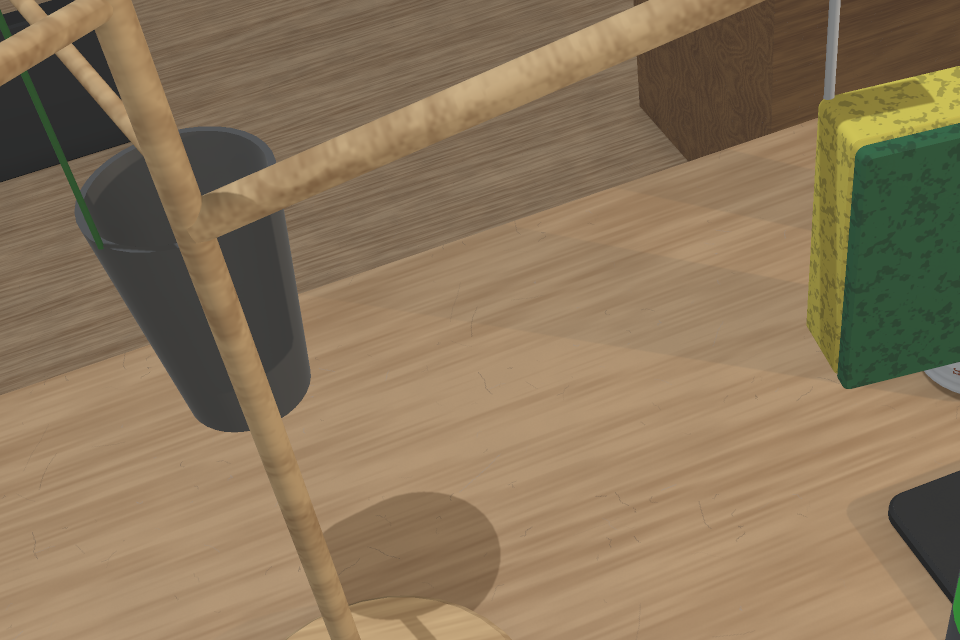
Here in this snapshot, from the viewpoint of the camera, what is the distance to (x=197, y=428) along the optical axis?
2.285 feet

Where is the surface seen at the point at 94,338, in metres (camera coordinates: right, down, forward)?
(-0.574, 0.028, 1.893)

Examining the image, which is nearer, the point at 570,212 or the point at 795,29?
the point at 570,212

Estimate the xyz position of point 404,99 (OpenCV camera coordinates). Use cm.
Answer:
(-13.4, -39.0, 225.0)

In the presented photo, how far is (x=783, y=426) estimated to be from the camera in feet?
2.106

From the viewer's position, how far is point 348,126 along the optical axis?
221.1 cm

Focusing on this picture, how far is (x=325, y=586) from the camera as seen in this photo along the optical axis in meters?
0.453

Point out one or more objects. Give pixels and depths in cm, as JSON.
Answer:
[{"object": "cup", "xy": [170, 286], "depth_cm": 45.3}]

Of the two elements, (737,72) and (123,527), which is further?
(737,72)

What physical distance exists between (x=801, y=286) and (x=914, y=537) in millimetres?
183

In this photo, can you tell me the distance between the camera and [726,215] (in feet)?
2.516

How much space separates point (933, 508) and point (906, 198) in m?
0.279

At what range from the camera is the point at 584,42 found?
12.91 inches

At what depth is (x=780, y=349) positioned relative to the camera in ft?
2.233

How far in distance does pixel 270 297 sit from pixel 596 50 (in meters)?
0.197

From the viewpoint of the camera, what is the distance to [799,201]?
767mm

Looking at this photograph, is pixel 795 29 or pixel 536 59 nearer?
pixel 536 59

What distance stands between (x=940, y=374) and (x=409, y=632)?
0.293 meters
